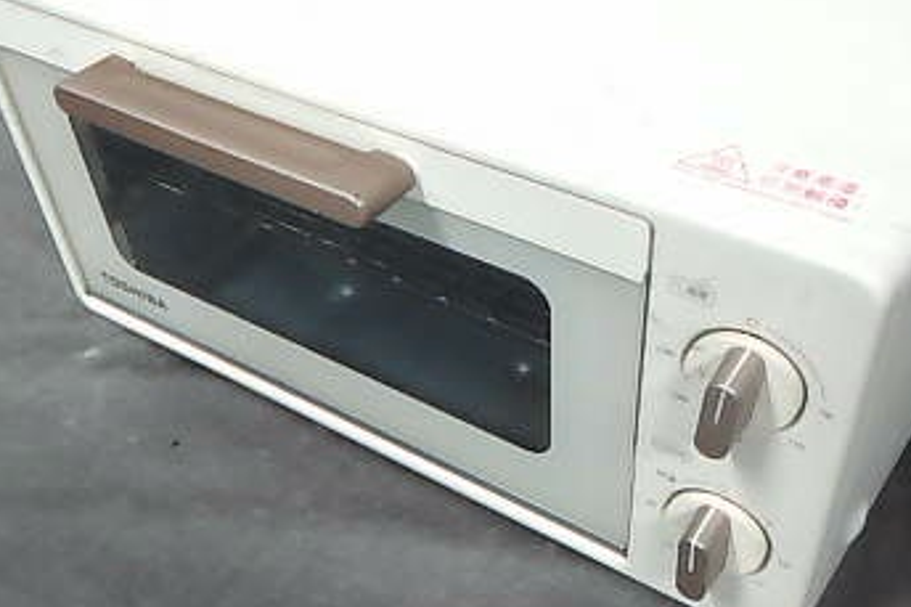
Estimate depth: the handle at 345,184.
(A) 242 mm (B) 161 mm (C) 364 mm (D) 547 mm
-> C
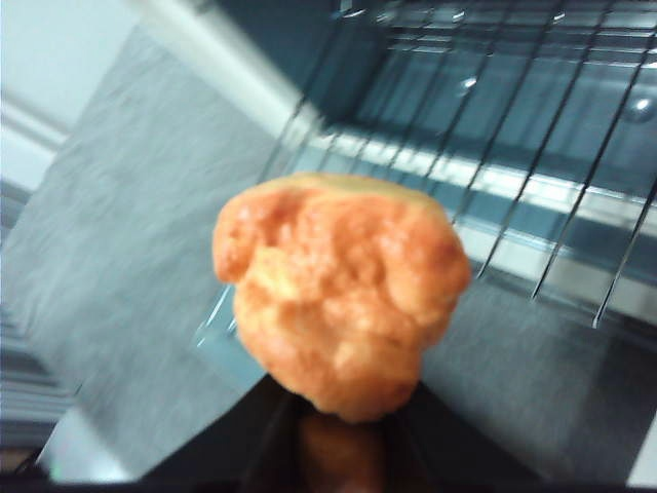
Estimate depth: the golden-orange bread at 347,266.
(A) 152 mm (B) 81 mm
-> B
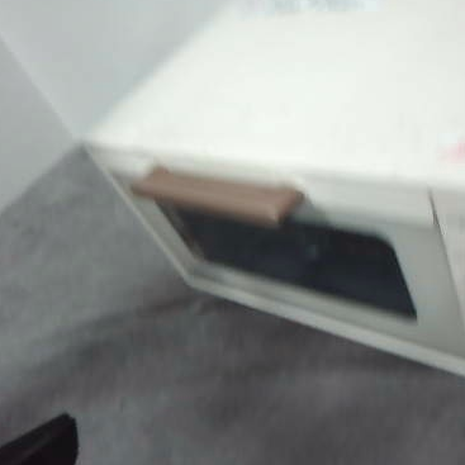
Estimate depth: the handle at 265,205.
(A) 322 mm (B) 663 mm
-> A
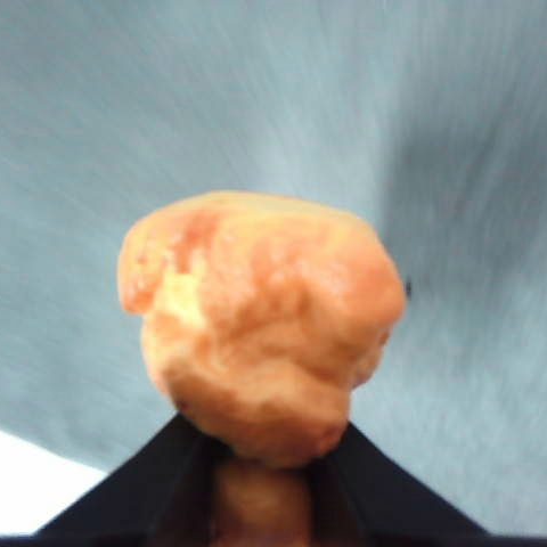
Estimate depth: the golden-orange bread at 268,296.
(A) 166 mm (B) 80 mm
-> B
